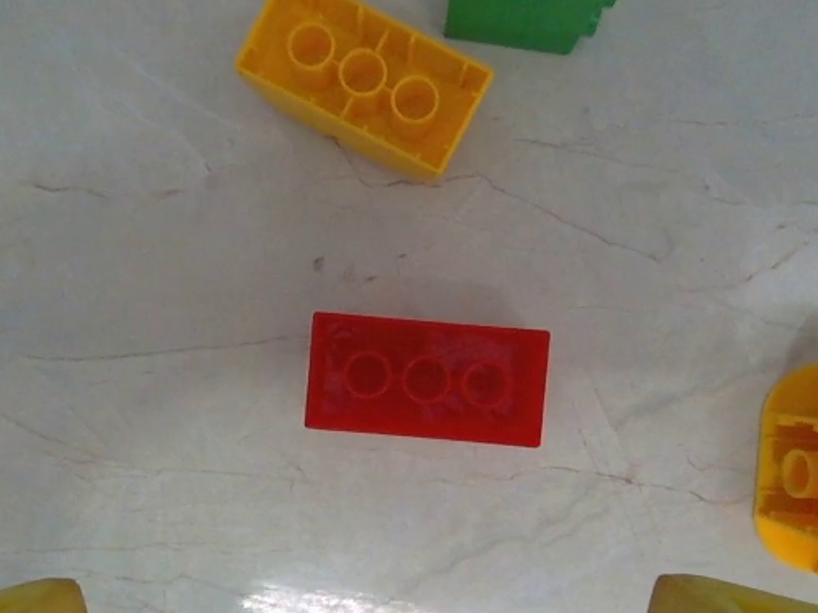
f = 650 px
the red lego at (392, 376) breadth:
3.1 cm
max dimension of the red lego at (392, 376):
6.3 cm
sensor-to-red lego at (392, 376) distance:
17.4 cm
